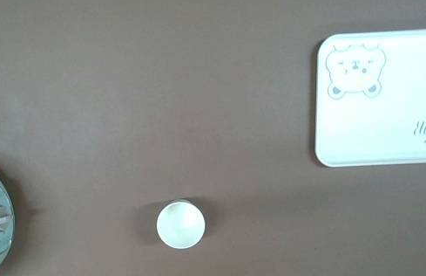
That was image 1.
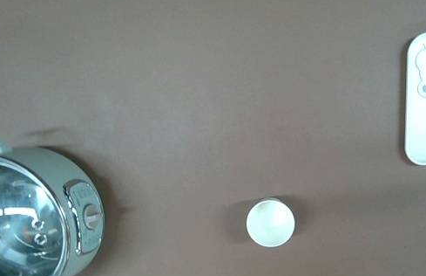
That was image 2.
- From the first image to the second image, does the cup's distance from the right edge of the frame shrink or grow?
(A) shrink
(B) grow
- (A) shrink
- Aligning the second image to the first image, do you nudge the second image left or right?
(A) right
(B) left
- (B) left
